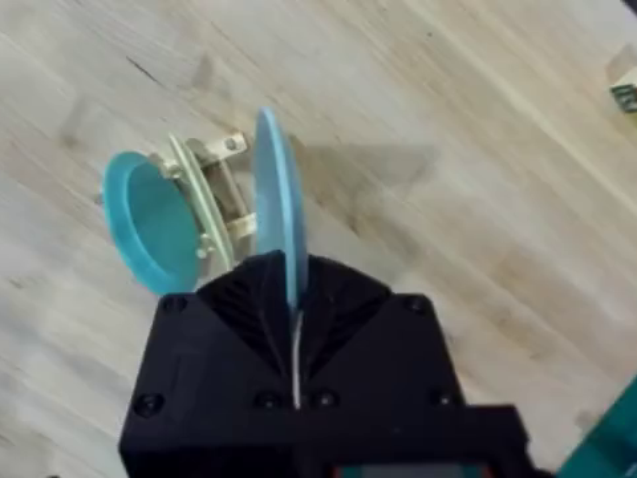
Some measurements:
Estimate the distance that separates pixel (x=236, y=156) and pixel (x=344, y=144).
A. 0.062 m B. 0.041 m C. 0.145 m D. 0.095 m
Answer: D.
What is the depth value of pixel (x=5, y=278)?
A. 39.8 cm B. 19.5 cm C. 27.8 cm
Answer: A.
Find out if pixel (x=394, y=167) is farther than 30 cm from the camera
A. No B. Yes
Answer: B.
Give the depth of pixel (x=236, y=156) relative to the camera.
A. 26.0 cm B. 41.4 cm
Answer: B.
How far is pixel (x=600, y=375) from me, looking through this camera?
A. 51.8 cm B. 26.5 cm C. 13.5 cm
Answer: A.
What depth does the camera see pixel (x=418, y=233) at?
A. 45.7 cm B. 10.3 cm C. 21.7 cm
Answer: A.
